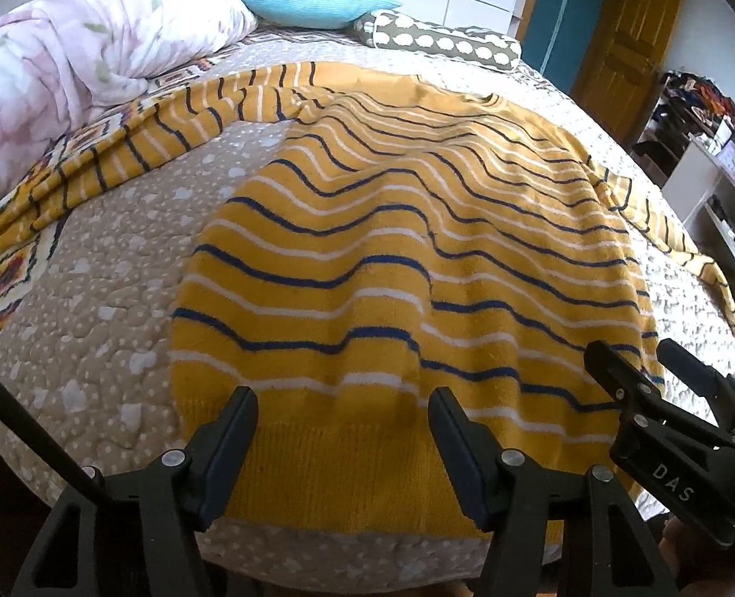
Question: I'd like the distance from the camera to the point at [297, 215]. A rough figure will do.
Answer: 19 centimeters

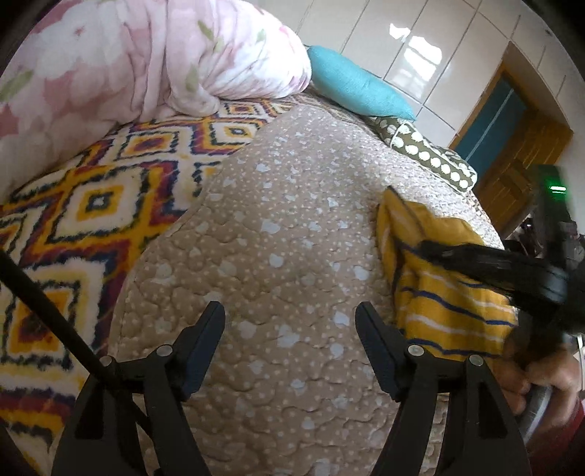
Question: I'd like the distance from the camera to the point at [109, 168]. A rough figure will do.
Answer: 17 centimeters

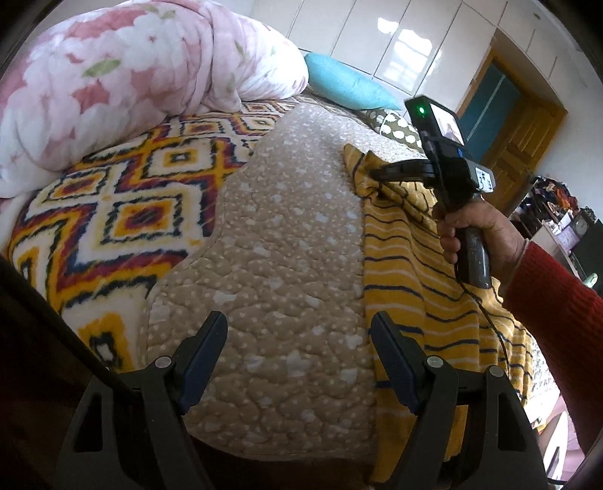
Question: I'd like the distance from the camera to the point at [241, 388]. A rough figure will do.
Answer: 11 centimeters

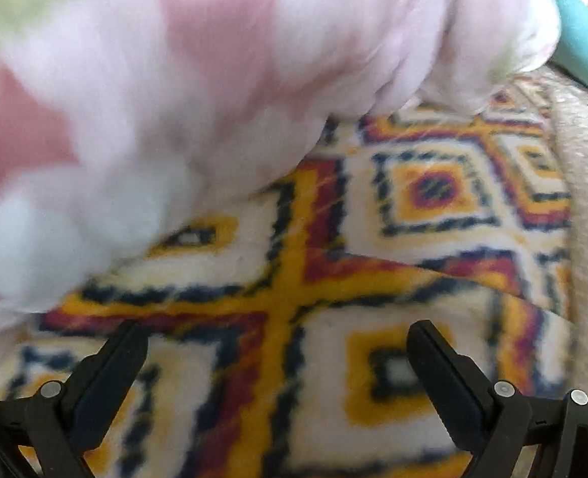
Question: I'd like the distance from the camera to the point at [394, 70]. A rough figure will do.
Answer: 17 centimeters

